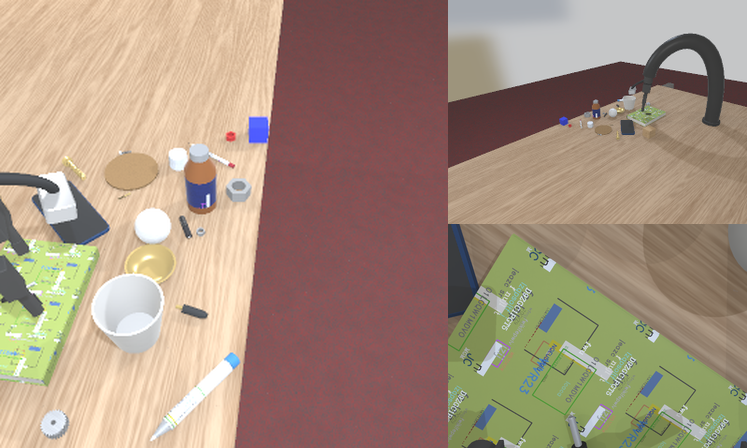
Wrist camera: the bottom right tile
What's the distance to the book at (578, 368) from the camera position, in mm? 145 millimeters
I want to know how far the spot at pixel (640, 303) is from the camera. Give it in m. 0.162 meters
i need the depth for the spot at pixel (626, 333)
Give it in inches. 5.6 inches
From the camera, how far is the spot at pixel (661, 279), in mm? 160 millimeters
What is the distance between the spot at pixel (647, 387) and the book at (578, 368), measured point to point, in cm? 4.0 centimeters
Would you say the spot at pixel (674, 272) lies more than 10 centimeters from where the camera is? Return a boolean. true
